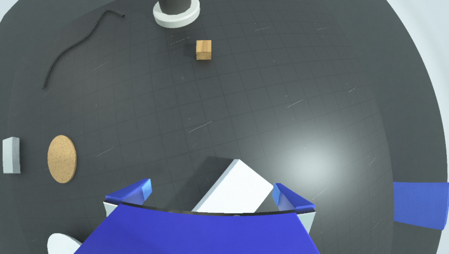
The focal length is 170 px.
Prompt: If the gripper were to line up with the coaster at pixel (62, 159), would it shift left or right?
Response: Pretty sure it's left.

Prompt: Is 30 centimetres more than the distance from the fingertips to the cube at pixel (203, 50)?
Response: yes

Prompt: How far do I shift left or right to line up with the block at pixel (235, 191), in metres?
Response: Just about 0.024 metres right.

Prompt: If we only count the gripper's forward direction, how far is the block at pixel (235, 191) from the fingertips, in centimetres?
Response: Around 6.1 centimetres forward.

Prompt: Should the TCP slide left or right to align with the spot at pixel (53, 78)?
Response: The answer is left.

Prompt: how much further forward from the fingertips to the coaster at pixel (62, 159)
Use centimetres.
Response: Roughly 7.4 centimetres.

